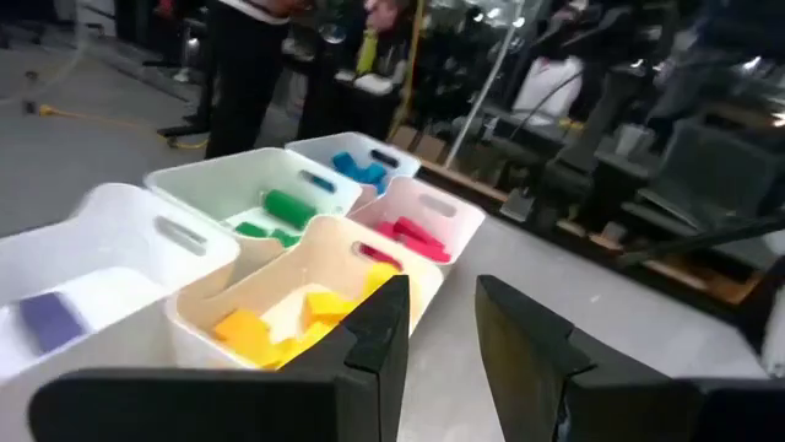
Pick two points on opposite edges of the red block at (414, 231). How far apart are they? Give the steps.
Actual size ≈ 7.2 cm
Edge pixels: (396, 222), (442, 245)
Size in pixels = √((442 - 396)² + (245 - 222)²) = 51 px
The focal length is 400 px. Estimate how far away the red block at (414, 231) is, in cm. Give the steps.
Depth = focal length × actual size / size in pixels = 400 × 7.2 / 51 = 56.5 cm
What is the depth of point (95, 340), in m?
0.206
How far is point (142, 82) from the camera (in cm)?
348.6
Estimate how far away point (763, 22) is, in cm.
224.5
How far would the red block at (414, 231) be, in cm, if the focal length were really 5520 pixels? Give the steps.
Depth = focal length × actual size / size in pixels = 5520 × 7.2 / 51 = 779.3 cm
